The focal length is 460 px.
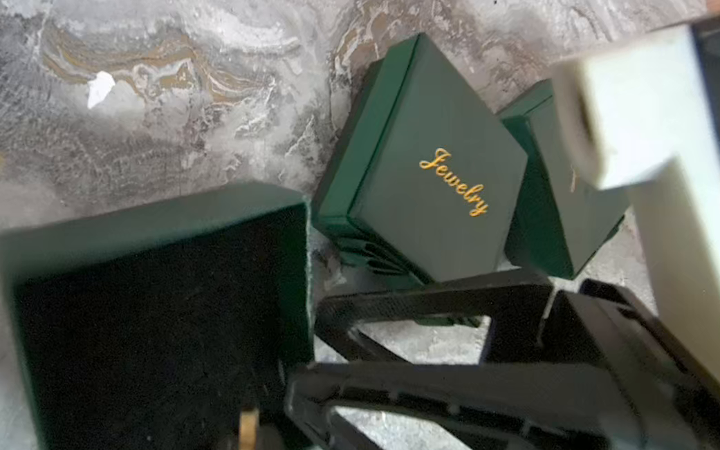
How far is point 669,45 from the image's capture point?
0.105 meters

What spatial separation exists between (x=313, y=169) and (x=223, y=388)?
88 millimetres

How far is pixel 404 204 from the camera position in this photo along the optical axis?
0.599ft

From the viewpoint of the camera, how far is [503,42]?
0.979 feet

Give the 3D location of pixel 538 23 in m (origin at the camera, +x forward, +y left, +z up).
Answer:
(0.325, -0.110, 0.123)

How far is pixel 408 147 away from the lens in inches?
7.28

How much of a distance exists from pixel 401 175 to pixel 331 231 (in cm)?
3.3

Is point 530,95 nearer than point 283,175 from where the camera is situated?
No

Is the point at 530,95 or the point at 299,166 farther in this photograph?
the point at 530,95

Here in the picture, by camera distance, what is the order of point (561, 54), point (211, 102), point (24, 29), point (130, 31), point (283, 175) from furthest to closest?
1. point (561, 54)
2. point (283, 175)
3. point (211, 102)
4. point (130, 31)
5. point (24, 29)

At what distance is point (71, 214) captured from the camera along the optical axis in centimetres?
13.0

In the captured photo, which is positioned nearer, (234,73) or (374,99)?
(234,73)

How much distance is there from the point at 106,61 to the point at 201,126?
39 mm

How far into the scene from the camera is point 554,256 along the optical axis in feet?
0.887

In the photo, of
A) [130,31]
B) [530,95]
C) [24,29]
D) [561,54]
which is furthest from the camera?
[561,54]

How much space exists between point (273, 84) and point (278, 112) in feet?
0.035

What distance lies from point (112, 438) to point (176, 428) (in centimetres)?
2.1

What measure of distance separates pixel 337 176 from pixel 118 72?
0.088 m

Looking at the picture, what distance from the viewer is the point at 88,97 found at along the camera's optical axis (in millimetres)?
132

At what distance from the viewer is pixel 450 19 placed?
26.3cm

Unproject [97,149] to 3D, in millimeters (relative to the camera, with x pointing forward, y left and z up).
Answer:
(134, 84, 22)

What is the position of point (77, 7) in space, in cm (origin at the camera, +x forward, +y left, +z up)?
(12.9, 9.0, 6.5)

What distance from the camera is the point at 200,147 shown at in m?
0.160
